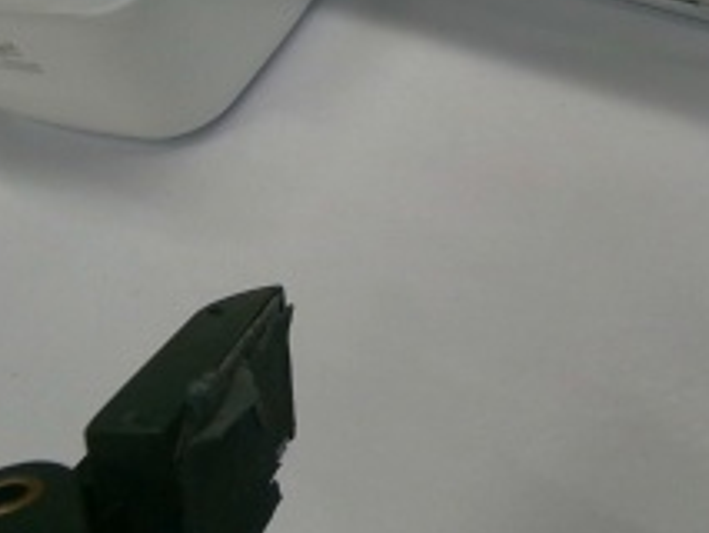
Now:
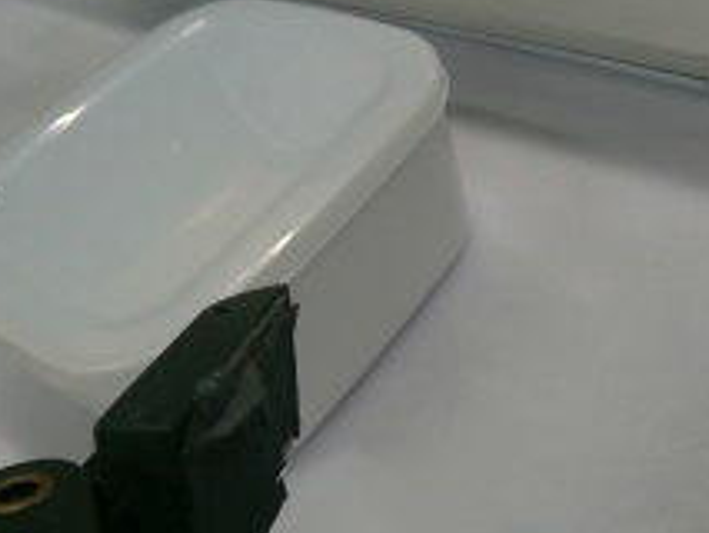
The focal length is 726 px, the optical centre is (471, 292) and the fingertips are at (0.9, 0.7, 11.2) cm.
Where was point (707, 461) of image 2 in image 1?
[693, 400]
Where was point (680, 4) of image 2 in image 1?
out of view
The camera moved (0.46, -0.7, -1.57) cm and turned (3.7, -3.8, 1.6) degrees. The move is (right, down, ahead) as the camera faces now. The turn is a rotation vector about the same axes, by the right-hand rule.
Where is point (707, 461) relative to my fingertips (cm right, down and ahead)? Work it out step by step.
Same point in image 1: (693, 400)
Lens distortion: small
Corrected for the turn = (693, 400) rotated by (-3.7, 3.8, -1.6) degrees = (754, 444)
Shift in x = 754 − 707 = 47 px
Pixels from centre = 754 − 471 = 283 px
Depth = (focal length × move right − pixels from centre × move ahead) / shift = (726 × 0.46 − 283 × (-1.57)) / 47 = (333.96 − (-444.31)) / 47 = 778.27 / 47 = 16.6 cm
Right of the camera = (x − centre x) × depth / focal length = (707 − 471) × 16.6 / 726 = 5.4 cm
Down from the camera = (y − centre y) × depth / focal length = (461 − 292) × 16.6 / 726 = 3.9 cm
From the fingertips = (right, down, depth) − fingertips = (5.4, 3.9, 16.6) − (0.9, 0.7, 11.2) = (4.5, 3.2, 5.4) cm
If I closed now, would that point be between the fingertips? no
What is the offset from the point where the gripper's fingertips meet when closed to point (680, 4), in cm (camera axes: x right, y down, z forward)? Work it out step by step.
Same point in image 1: out of view, so can't triangulate
Depth by eye ≈ 26.4 cm
Right of the camera = (x − centre x) × depth / focal length = (680 − 471) × 26.4 / 726 = 7.6 cm
Down from the camera = (y − centre y) × depth / focal length = (4 − 292) × 26.4 / 726 = -10.5 cm
From the fingertips = (right, down, depth) − fingertips = (7.6, -10.5, 26.4) − (0.9, 0.7, 11.2) = (6.7, -11.2, 15.2) cm
If I closed now, would that point be between the fingertips? no
